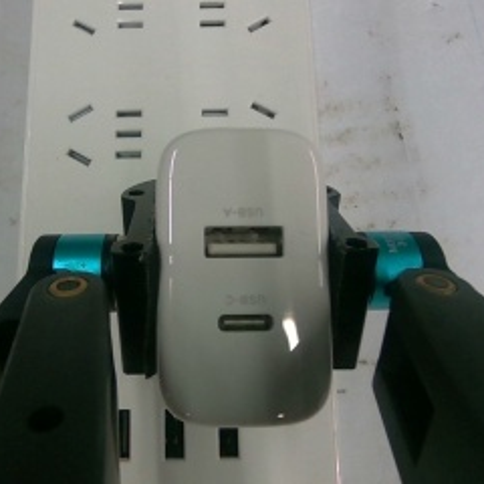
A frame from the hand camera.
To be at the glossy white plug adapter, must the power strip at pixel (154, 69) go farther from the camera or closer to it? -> closer
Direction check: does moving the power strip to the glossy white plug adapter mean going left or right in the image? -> right
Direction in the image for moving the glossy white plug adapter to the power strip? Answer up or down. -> up
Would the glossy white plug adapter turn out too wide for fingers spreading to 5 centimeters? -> no
